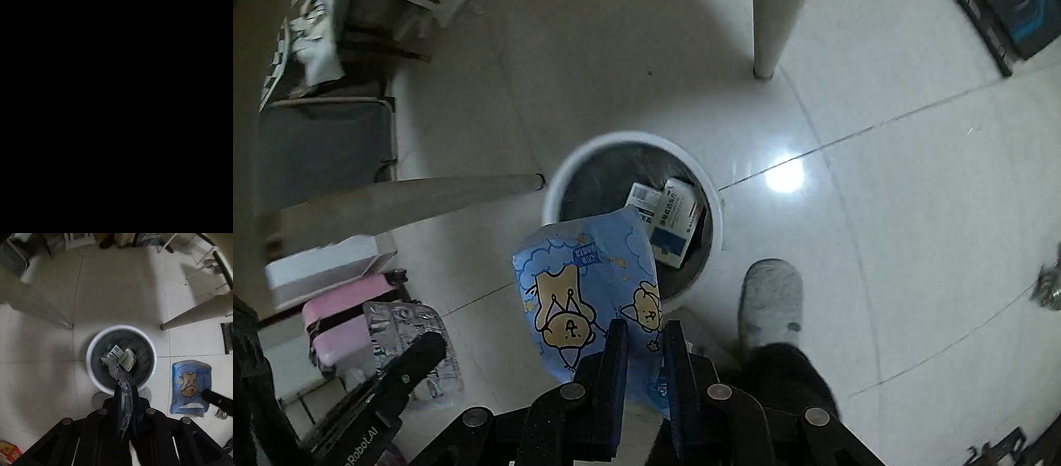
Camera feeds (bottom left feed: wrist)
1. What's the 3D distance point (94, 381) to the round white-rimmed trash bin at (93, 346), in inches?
That's roughly 4.7 inches.
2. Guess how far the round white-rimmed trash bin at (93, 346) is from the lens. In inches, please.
Depth: 15.9 inches.
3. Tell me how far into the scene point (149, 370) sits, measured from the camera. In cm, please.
It's 40.9 centimeters away.
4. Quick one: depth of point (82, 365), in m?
Maybe 0.630 meters.
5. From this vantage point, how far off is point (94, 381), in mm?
That's 394 millimeters.
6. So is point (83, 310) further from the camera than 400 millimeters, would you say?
Yep.
